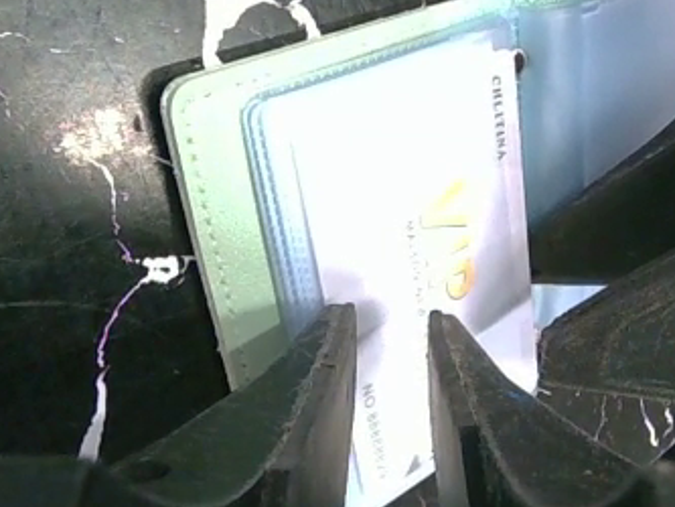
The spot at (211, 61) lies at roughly 0.134 m from the camera.
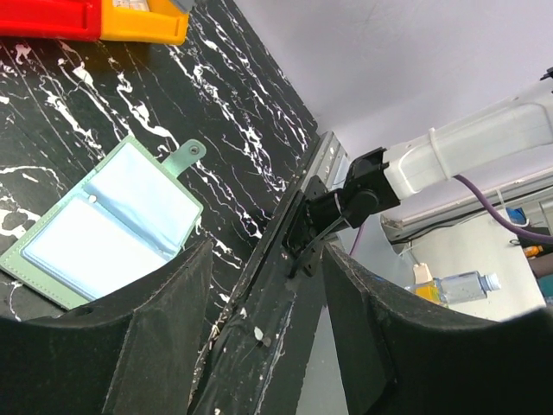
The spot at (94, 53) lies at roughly 0.335 m from the camera.
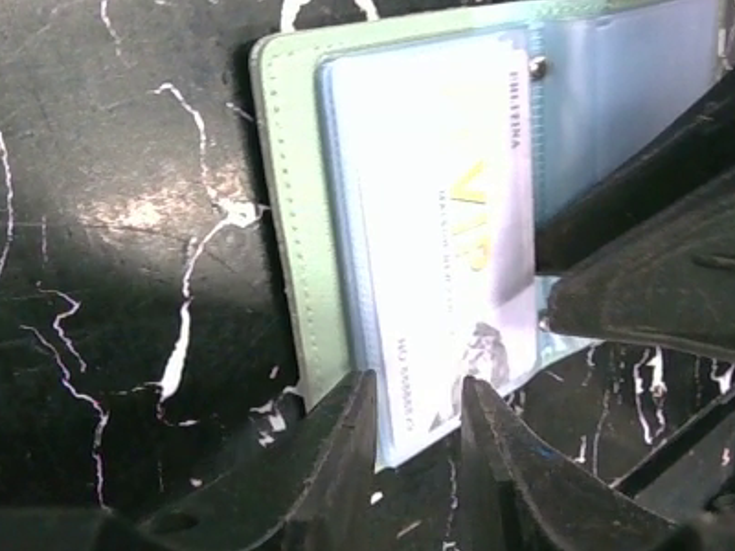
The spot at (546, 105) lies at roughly 0.180 m from the camera.
